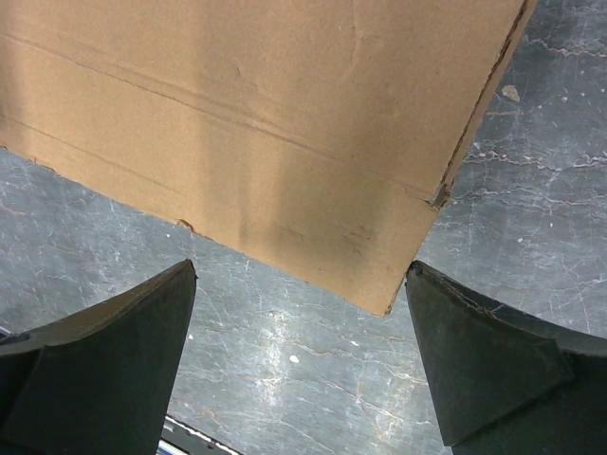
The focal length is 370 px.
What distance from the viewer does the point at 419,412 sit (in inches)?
10.29

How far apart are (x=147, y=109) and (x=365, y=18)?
3.85 inches

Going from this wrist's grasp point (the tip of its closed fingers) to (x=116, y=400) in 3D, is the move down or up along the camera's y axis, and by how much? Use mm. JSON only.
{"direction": "down", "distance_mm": 24}

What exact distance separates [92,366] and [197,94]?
10.8 centimetres

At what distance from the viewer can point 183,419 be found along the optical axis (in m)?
0.379

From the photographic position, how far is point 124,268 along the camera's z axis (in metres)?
0.321

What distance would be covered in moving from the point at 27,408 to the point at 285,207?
0.106 metres

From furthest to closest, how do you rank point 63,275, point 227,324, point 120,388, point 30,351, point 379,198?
point 63,275
point 227,324
point 379,198
point 120,388
point 30,351

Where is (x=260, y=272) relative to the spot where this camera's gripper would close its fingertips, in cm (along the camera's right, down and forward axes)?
(-2.9, 1.5, 11.7)

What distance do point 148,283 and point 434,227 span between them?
15.4 centimetres

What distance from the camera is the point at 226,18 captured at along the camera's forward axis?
0.131 meters

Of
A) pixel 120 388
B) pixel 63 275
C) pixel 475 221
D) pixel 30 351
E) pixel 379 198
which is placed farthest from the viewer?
pixel 63 275

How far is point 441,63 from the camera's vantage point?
4.31 inches

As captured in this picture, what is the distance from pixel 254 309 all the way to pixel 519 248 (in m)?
0.182

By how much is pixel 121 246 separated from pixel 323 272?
223mm

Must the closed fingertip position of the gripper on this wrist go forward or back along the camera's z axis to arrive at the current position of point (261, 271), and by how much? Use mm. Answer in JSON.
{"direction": "forward", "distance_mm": 116}

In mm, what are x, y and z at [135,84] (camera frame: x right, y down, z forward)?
(-71, -61, 155)

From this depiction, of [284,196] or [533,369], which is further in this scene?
[284,196]

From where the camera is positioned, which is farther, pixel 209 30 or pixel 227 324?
pixel 227 324

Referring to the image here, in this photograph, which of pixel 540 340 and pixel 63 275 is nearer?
pixel 540 340

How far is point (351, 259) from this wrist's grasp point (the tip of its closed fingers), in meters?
0.022

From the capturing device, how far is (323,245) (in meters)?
0.153

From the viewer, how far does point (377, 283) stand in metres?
0.151

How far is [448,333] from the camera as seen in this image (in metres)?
0.108

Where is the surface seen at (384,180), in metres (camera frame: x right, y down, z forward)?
(0.029, -0.017, 0.131)

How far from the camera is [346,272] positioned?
0.507ft

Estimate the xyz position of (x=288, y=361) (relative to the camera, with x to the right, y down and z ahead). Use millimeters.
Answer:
(-11, 104, 290)
